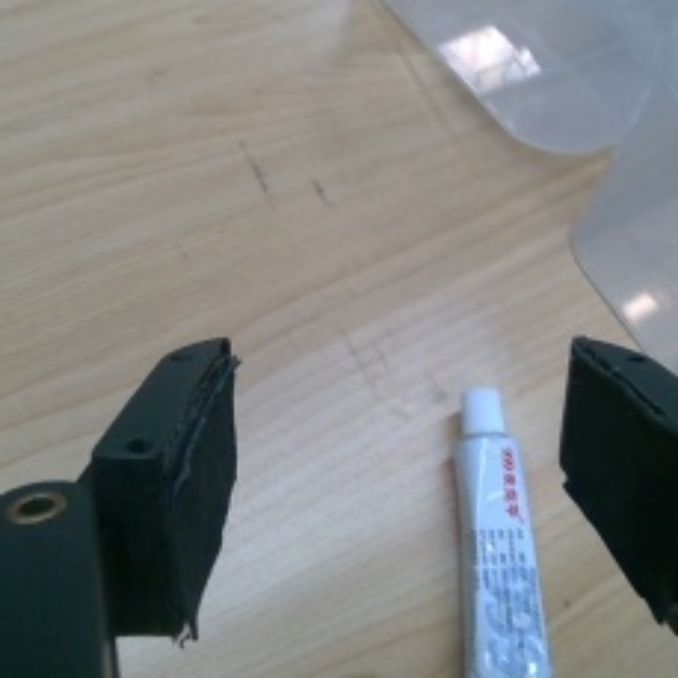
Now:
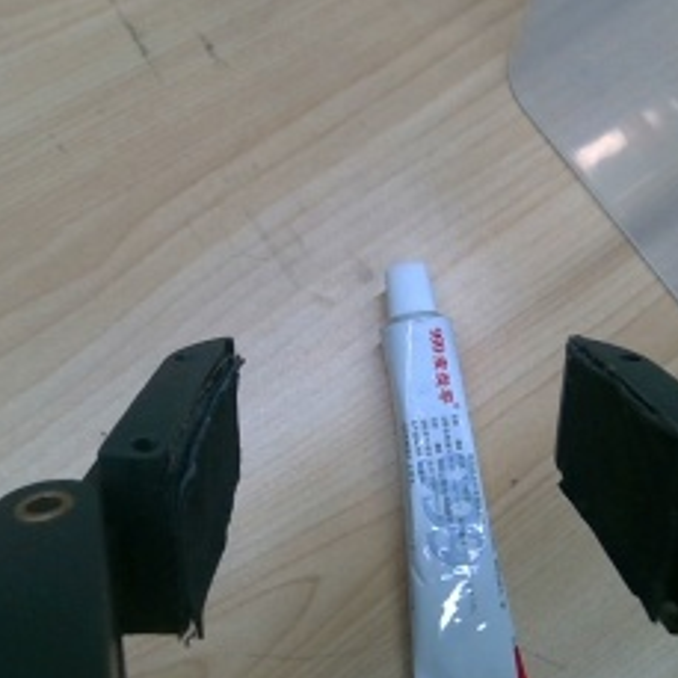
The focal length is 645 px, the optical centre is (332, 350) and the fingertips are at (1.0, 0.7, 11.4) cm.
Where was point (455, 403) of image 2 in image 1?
[521, 519]
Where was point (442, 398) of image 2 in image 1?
[509, 511]
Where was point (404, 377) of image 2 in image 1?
[475, 489]
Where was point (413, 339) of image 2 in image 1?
[486, 455]
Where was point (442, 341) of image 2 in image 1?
[512, 460]
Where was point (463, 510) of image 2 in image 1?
[523, 622]
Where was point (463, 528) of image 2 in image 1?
[522, 640]
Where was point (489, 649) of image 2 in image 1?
out of view
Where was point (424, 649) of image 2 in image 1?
out of view
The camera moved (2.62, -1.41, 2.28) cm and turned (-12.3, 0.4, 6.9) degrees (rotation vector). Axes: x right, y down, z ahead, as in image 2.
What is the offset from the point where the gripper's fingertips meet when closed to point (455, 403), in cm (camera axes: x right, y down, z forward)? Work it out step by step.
Same point in image 1: (521, 519)
Lens distortion: small
With the camera's turn undone = (521, 519) rotated by (12.3, -0.4, -6.9) degrees = (521, 354)
Parallax in x = 521 - 455 = 66 px
Pixels from centre = 521 - 332 = 189 px
Depth = (focal length × move right - pixels from centre × move ahead) / parallax = (645 × 2.62 - 189 × 2.28) / 66 = (1689.9 - 430.92) / 66 = 1258.98 / 66 = 19.1 cm
Right of the camera = (x - centre x) × depth / focal length = (455 - 332) × 19.1 / 645 = 3.6 cm
Down from the camera = (y - centre y) × depth / focal length = (403 - 350) × 19.1 / 645 = 1.6 cm
From the fingertips = (right, down, depth) - fingertips = (3.6, 1.6, 19.1) - (1.0, 0.7, 11.4) = (2.6, 0.9, 7.7) cm
Would closing now pinch that exact spot? no
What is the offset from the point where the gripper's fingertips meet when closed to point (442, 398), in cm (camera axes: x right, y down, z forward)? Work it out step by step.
Same point in image 1: (509, 511)
Lens distortion: small
With the camera's turn undone = (509, 511) rotated by (12.3, -0.4, -6.9) degrees = (509, 348)
Parallax in x = 509 - 442 = 67 px
Pixels from centre = 509 - 332 = 177 px
Depth = (focal length × move right - pixels from centre × move ahead) / parallax = (645 × 2.62 - 177 × 2.28) / 67 = (1689.9 - 403.56) / 67 = 1286.34 / 67 = 19.2 cm
Right of the camera = (x - centre x) × depth / focal length = (442 - 332) × 19.2 / 645 = 3.3 cm
Down from the camera = (y - centre y) × depth / focal length = (398 - 350) × 19.2 / 645 = 1.4 cm
From the fingertips = (right, down, depth) - fingertips = (3.3, 1.4, 19.2) - (1.0, 0.7, 11.4) = (2.3, 0.7, 7.8) cm
Would closing now pinch that exact spot? no
